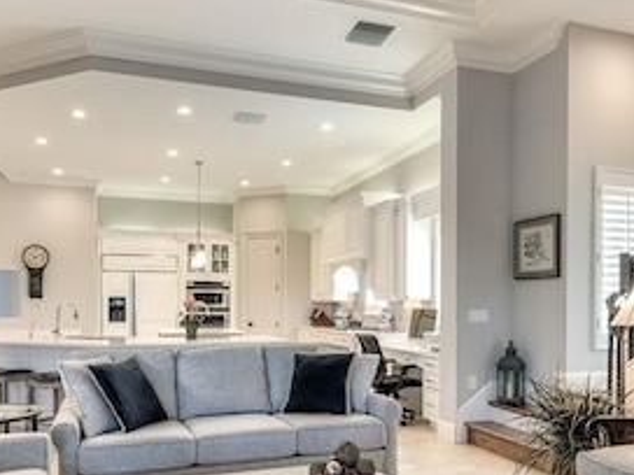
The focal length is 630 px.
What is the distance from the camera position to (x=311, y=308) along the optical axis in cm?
1001

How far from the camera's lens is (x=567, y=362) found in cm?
466

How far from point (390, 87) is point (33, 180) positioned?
5877 millimetres

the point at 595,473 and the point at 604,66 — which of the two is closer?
the point at 595,473

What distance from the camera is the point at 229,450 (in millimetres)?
3421

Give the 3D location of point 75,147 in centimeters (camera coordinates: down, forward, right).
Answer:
(-102, 783, -287)

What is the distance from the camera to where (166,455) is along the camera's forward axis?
3306 millimetres

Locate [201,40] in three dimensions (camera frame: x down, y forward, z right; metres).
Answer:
(-1.59, 5.44, -0.94)

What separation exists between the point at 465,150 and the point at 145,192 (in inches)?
257

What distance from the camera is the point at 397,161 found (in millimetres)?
7932

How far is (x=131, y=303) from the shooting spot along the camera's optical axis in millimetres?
9914

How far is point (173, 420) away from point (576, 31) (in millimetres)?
4135

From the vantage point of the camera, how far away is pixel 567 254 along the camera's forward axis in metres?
4.74

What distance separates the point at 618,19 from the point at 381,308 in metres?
4.31

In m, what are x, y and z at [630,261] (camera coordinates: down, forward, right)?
(0.19, 4.31, 2.21)

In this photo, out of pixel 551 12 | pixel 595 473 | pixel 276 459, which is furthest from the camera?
pixel 551 12

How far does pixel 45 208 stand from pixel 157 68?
498 centimetres

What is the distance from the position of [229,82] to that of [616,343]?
3850 millimetres

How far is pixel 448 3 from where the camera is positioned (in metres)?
4.89

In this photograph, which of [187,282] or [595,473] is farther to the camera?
[187,282]

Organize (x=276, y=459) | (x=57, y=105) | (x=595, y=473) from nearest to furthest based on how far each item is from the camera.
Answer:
(x=595, y=473)
(x=276, y=459)
(x=57, y=105)

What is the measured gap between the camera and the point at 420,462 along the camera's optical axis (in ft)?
14.8
